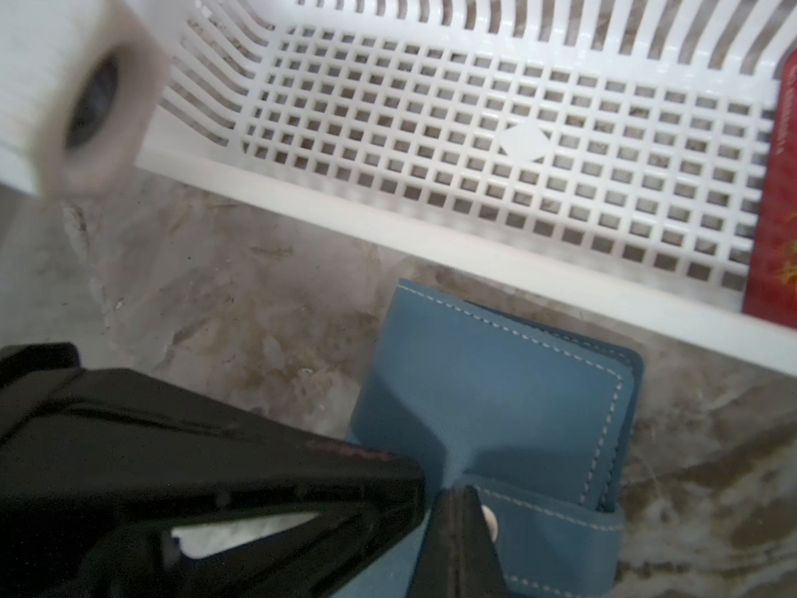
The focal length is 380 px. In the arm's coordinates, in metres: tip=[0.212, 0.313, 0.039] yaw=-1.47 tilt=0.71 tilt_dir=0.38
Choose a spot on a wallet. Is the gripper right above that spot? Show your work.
Wallet: at (497, 403)
Where the gripper would land: (471, 482)
Offset right in the image ≈ 0.011 m
Offset up in the image ≈ 0.023 m
Image right, in the arm's axes = (cos(yaw), sin(yaw)) = (cos(-1.47), sin(-1.47)) = (0.101, -0.995)
Image up, in the arm's axes = (-sin(yaw), cos(yaw)) = (0.995, 0.101)
Move = offset right × image right + offset up × image up = 0.011 × (0.101, -0.995) + 0.023 × (0.995, 0.101) = (0.024, -0.009) m
New position = tip + move = (0.212, 0.313) + (0.024, -0.009) = (0.236, 0.304) m
Distance to move = √(0.024² + (-0.009)²) = 0.026 m
Lined up (within 0.02 m)? 0.026 ≥ 0.02, so no
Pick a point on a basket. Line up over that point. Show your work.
Basket: at (526, 144)
Where the gripper would land: (471, 482)
Offset right in the image ≈ 0.021 m
Offset up in the image ≈ 0.102 m
Image right, in the arm's axes = (cos(yaw), sin(yaw)) = (cos(-1.47), sin(-1.47)) = (0.101, -0.995)
Image up, in the arm's axes = (-sin(yaw), cos(yaw)) = (0.995, 0.101)
Move = offset right × image right + offset up × image up = 0.021 × (0.101, -0.995) + 0.102 × (0.995, 0.101) = (0.104, -0.011) m
New position = tip + move = (0.212, 0.313) + (0.104, -0.011) = (0.316, 0.302) m
Distance to move = √(0.104² + (-0.011)²) = 0.105 m
Lined up before the move (within 0.02 m)? 0.105 ≥ 0.02, so no
